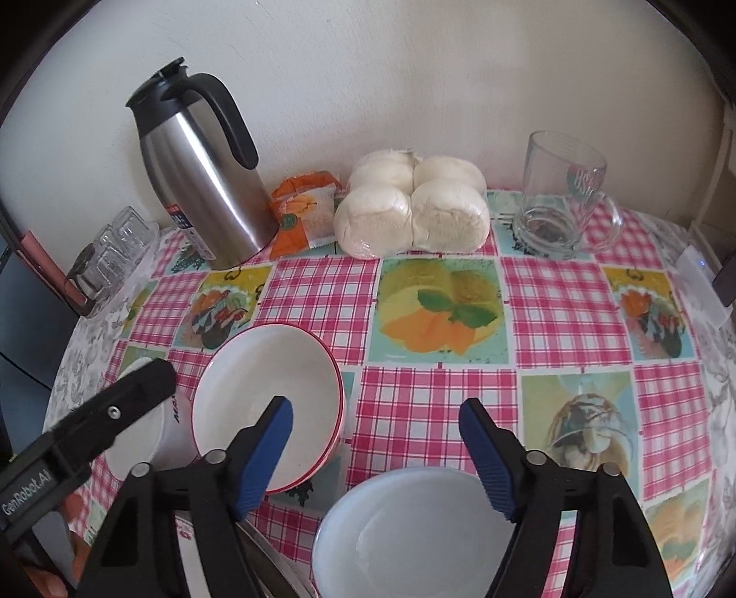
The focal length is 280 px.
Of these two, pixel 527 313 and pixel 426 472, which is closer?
pixel 426 472

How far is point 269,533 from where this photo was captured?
0.534 feet

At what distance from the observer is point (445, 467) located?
12.8 centimetres

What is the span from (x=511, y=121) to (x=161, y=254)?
2.009 feet

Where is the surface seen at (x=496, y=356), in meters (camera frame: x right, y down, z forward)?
(0.097, 0.025, 0.207)

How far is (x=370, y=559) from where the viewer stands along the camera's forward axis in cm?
12.7

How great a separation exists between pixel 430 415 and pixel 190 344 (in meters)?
0.268

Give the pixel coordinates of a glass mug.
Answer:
[561, 193]

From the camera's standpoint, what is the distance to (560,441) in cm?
16.1

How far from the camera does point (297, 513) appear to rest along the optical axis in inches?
6.72

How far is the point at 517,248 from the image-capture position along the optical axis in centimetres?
26.6

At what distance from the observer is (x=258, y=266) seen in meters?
0.321

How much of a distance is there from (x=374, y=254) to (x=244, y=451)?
0.765 feet

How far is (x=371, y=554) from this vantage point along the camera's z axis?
0.128m

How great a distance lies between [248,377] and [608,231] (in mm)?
431

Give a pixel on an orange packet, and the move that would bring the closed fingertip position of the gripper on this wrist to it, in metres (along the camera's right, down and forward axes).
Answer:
(306, 212), offset (-0.075, -0.160, 0.160)

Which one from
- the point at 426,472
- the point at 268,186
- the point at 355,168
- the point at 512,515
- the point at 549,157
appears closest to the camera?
the point at 512,515

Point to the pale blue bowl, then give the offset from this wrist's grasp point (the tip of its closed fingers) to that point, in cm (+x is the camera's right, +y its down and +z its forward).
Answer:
[414, 534], offset (2.3, 8.7, 0.3)

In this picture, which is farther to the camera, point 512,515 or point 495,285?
point 495,285

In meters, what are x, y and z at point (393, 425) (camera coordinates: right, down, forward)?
(0.015, 0.074, 0.196)
